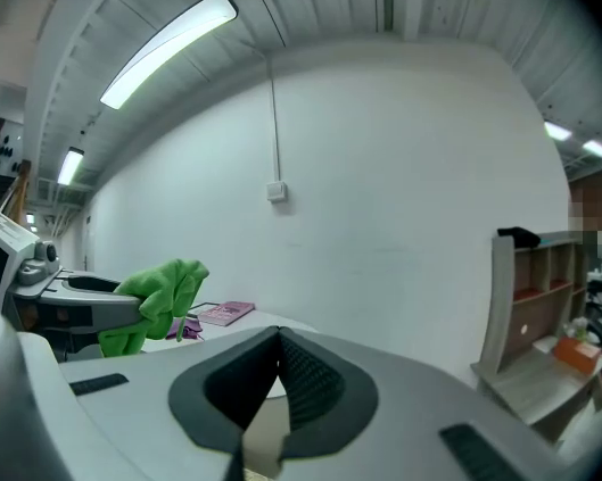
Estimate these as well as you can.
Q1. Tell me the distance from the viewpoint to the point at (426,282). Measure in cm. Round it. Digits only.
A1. 63

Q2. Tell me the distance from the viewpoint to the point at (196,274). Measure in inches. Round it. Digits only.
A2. 7

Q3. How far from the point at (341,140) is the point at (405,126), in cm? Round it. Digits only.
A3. 32

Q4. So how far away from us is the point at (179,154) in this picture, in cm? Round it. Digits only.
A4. 101

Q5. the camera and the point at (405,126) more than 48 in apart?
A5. no

